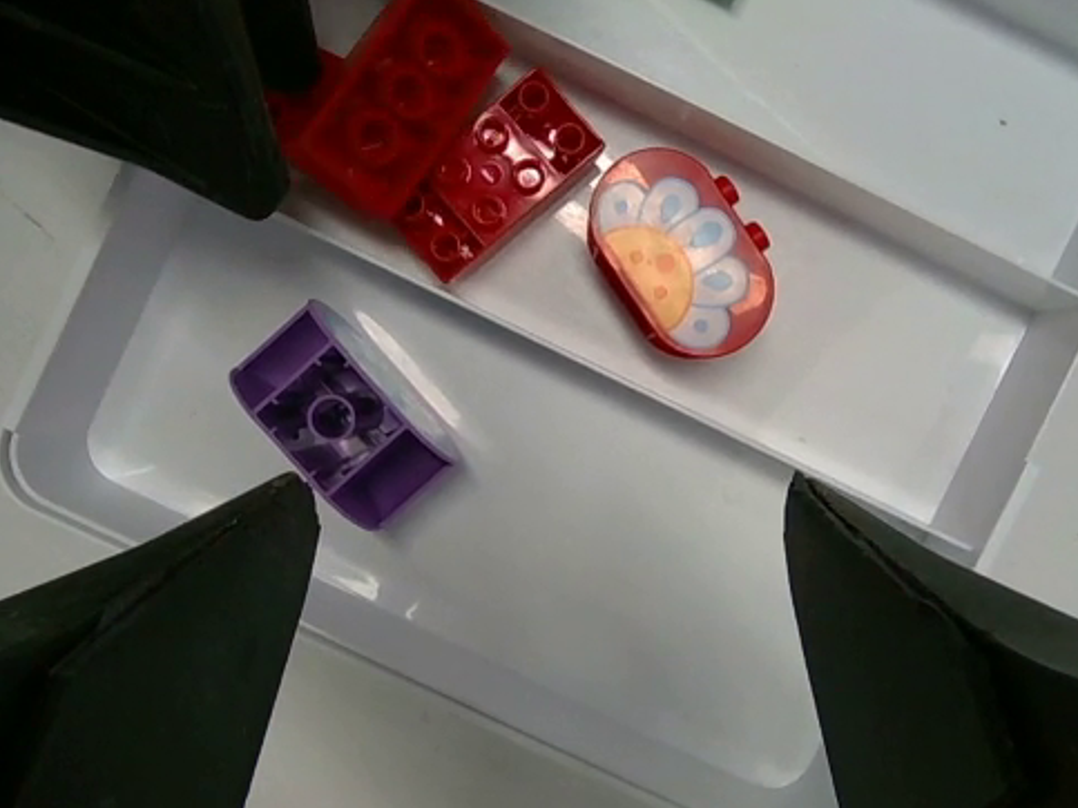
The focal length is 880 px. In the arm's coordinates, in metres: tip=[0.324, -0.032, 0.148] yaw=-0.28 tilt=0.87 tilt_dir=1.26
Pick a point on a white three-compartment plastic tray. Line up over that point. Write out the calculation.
White three-compartment plastic tray: pixel (925, 103)
Where the gripper would land: (554, 445)
Gap right in the picture ≈ 0.117 m
Gap up in the picture ≈ 0.110 m
Picture right, in the arm's axes = (cos(yaw), sin(yaw)) = (cos(-0.28), sin(-0.28)) = (0.961, -0.276)
Picture up, in the arm's axes = (-sin(yaw), cos(yaw)) = (0.276, 0.961)
Move = gap right × picture right + gap up × picture up = 0.117 × (0.961, -0.276) + 0.110 × (0.276, 0.961) = (0.143, 0.073) m
Goal = tip + move = (0.324, -0.032) + (0.143, 0.073) = (0.467, 0.041) m
Length of the move = √(0.143² + 0.073²) = 0.161 m
Already lined up (within 0.02 m)? 0.161 ≥ 0.02, so no
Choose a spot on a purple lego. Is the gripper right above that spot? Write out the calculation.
Purple lego: pixel (320, 387)
Where the gripper would land: (554, 445)
Gap right in the picture ≈ -0.065 m
Gap up in the picture ≈ 0.019 m
Picture right, in the arm's axes = (cos(yaw), sin(yaw)) = (cos(-0.28), sin(-0.28)) = (0.961, -0.276)
Picture up, in the arm's axes = (-sin(yaw), cos(yaw)) = (0.276, 0.961)
Move = gap right × picture right + gap up × picture up = -0.065 × (0.961, -0.276) + 0.019 × (0.276, 0.961) = (-0.057, 0.036) m
Goal = tip + move = (0.324, -0.032) + (-0.057, 0.036) = (0.267, 0.004) m
Length of the move = √((-0.057)² + 0.036²) = 0.067 m
Lined up (within 0.02 m)? 0.067 ≥ 0.02, so no
